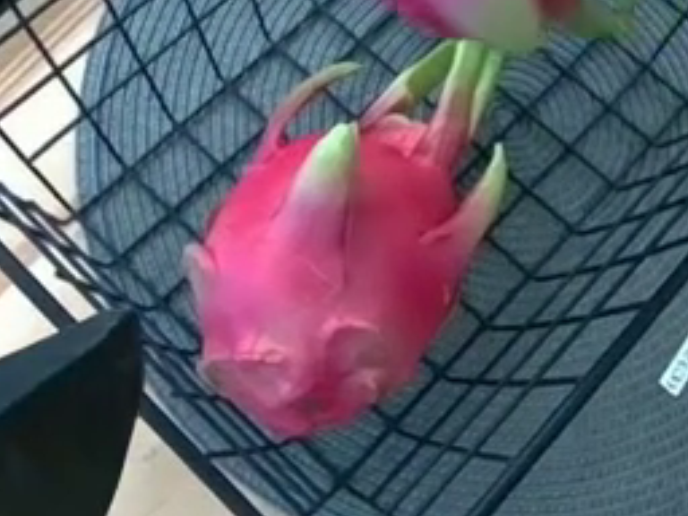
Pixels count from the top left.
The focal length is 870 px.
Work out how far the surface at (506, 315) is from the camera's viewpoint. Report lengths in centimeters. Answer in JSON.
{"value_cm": 36.4}

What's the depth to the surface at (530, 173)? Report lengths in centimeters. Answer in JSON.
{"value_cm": 38.1}

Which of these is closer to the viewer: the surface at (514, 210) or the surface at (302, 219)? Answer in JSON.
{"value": "surface at (302, 219)"}

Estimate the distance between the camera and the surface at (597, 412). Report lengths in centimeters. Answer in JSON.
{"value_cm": 35.3}

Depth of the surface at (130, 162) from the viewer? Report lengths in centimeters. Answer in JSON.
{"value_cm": 38.0}

